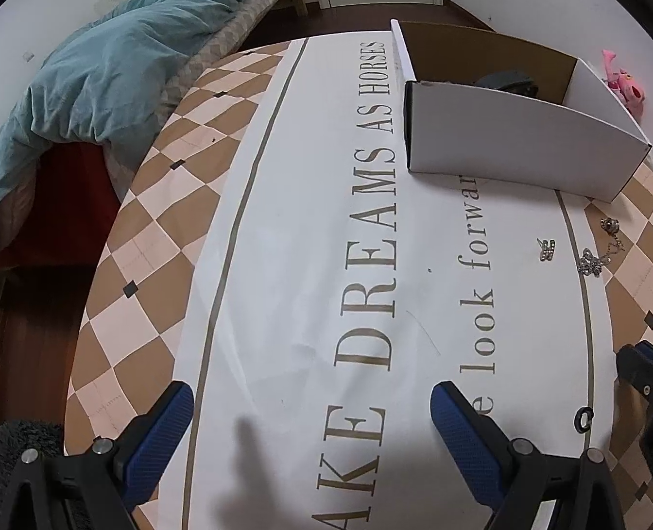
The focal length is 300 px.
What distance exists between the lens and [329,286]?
0.162 m

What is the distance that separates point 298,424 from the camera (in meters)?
0.131

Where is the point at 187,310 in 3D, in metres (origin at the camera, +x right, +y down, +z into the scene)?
(-0.087, 0.027, 0.170)

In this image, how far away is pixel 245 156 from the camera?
224mm

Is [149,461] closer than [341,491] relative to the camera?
Yes

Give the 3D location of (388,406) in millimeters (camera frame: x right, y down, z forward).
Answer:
(30, 67, 129)

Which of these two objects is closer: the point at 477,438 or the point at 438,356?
the point at 477,438

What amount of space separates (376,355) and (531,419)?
0.093 m

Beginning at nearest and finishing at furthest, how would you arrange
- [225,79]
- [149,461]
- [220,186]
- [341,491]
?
1. [149,461]
2. [341,491]
3. [220,186]
4. [225,79]

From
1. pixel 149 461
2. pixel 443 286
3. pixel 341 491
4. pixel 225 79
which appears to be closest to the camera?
pixel 149 461

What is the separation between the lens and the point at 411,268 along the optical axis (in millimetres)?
158

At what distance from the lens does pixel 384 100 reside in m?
0.231

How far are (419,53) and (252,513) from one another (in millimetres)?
345

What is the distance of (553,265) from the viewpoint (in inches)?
5.66

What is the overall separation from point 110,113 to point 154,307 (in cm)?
26.8

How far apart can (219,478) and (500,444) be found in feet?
0.453

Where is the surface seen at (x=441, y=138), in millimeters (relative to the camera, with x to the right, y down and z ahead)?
(69, -76, 157)

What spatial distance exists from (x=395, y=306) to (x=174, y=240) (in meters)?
0.160

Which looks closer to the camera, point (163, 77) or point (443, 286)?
point (443, 286)

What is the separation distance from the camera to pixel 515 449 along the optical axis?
0.200 ft

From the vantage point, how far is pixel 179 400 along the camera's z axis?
3.57 inches

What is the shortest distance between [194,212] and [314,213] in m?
0.093

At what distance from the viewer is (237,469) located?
0.124 metres
